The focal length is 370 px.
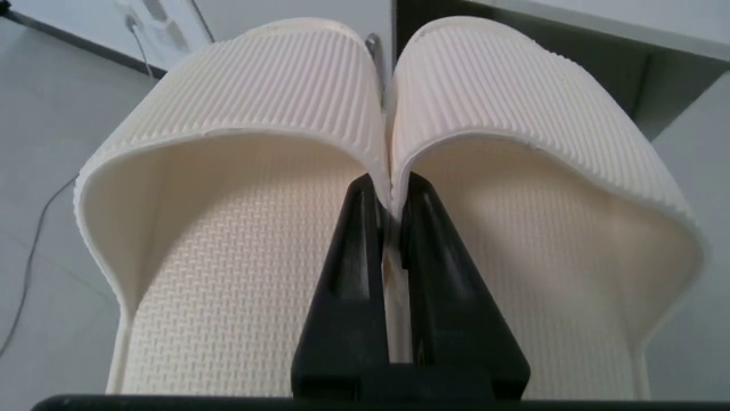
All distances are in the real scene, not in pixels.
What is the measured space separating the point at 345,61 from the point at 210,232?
11.9cm

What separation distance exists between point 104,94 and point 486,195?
1.59m

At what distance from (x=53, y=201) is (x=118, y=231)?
1.42 metres

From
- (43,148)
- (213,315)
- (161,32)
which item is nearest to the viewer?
(213,315)

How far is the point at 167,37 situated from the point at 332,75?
0.99m

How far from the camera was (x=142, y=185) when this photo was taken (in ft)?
0.65

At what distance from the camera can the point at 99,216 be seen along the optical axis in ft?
0.58

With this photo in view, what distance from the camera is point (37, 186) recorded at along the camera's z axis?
4.275 ft

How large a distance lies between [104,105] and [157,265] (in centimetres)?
147.8

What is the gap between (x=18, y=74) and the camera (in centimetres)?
152.8

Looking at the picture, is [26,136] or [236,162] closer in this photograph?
[236,162]

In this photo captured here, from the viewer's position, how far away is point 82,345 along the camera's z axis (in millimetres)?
1049

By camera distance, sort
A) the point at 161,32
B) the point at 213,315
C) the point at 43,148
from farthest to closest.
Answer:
the point at 43,148 > the point at 161,32 > the point at 213,315

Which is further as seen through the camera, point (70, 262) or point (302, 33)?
point (70, 262)

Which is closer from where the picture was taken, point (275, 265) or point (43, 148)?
point (275, 265)

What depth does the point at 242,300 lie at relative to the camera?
0.18 meters

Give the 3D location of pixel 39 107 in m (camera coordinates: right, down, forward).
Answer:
(-1.271, -0.377, 1.458)

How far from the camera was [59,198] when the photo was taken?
126.8cm

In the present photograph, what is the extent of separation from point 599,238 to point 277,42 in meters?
0.20

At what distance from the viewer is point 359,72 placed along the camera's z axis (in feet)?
0.60

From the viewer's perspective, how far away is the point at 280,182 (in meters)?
0.22

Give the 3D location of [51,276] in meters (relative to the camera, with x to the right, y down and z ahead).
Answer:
(-0.961, 0.225, 1.145)

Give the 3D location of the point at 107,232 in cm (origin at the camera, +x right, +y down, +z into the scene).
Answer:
(-12.6, 1.4, 18.3)
